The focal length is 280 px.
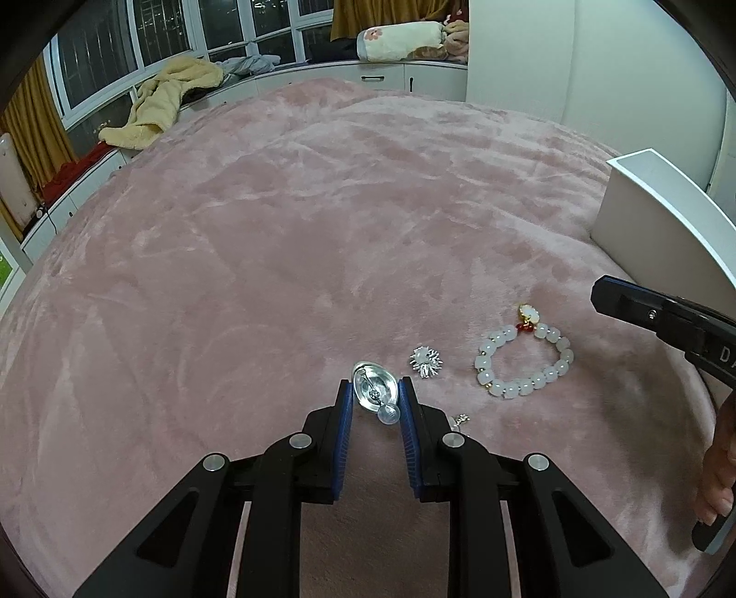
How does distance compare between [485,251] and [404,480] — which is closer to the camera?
[404,480]

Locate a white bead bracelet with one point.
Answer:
(525,366)

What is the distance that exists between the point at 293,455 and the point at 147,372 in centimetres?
16.2

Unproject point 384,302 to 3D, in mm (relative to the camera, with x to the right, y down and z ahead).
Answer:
(9, -9, 184)

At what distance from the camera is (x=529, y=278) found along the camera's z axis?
19.0 cm

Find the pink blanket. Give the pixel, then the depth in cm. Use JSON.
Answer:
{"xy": [322, 230], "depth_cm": 22.1}

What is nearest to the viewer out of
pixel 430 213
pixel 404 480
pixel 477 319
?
pixel 404 480

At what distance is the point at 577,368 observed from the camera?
14.8 centimetres

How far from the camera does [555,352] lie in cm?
15.7

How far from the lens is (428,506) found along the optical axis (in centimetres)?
11.8

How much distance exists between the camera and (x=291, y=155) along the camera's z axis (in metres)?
0.30

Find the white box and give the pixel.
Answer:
(644, 207)

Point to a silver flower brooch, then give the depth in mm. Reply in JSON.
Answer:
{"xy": [426, 362], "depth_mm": 161}

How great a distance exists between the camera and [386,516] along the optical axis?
11.6 centimetres

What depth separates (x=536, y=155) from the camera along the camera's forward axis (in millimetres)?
298

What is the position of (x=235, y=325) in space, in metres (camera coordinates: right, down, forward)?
(-0.092, 0.006, 0.176)

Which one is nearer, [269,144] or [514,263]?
[514,263]

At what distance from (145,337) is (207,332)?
0.204 feet

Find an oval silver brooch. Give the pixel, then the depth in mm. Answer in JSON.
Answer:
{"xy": [370, 391], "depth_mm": 116}

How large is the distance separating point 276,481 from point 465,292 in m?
0.17

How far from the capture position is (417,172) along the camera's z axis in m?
0.27
